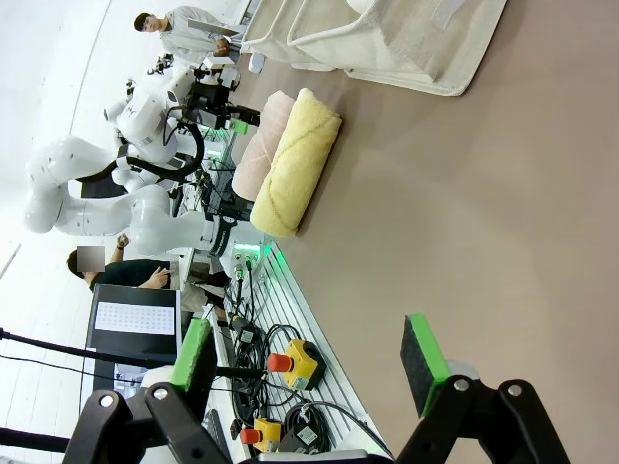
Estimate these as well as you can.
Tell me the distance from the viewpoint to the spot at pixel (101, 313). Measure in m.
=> Approx. 1.188 m
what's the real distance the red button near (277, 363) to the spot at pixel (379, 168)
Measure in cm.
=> Approx. 42.6 cm
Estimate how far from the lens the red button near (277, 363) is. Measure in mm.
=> Approx. 659 mm
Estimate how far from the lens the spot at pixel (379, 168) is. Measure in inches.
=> Approx. 16.9 in
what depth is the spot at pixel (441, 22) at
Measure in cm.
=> Approx. 28.2 cm
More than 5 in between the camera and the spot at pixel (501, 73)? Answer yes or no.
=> Yes
